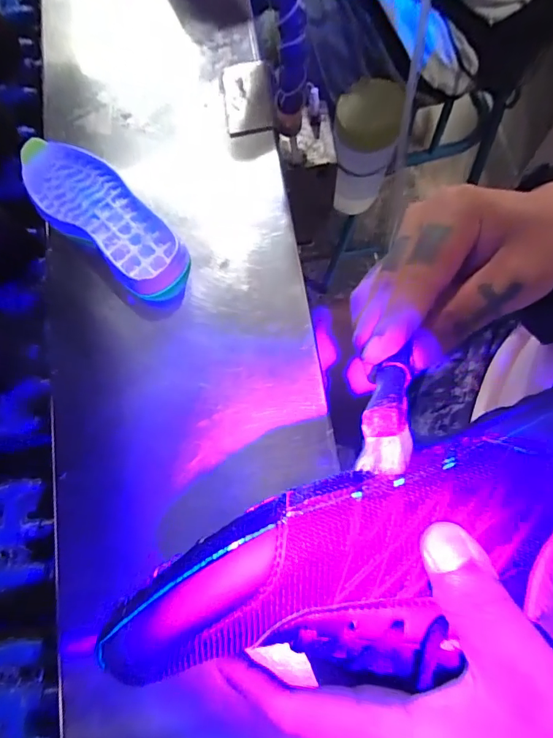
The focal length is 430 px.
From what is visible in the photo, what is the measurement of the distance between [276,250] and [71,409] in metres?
0.234

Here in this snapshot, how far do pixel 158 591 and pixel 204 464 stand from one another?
0.206 m

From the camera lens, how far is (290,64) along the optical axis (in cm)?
42.7

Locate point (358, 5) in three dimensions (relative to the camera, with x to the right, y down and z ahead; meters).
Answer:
(0.100, -0.458, 0.652)

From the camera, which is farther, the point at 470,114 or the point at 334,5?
the point at 470,114

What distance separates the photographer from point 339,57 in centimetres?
65.0

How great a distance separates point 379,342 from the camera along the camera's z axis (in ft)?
0.705

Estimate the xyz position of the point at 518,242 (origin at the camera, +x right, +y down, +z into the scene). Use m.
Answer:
(0.114, -0.055, 0.228)

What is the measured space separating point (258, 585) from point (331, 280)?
111.7 centimetres

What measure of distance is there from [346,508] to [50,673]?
34.9cm

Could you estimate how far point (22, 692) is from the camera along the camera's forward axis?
314mm

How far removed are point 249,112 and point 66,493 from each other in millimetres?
411

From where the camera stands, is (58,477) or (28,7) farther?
(28,7)

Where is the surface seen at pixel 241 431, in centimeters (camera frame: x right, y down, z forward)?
(-3.2, 5.9, 35.7)

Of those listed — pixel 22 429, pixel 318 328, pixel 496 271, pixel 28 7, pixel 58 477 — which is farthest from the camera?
pixel 28 7

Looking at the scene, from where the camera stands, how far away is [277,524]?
14.9cm

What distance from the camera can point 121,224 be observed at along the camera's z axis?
42.5 centimetres

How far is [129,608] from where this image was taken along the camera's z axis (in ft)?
0.482

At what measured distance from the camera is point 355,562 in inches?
6.09

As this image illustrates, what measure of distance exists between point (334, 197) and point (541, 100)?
586 mm

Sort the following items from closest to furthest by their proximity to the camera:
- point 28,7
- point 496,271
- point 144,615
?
point 144,615, point 496,271, point 28,7

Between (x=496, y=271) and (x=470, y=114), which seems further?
(x=470, y=114)

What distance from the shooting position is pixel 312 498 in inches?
6.14
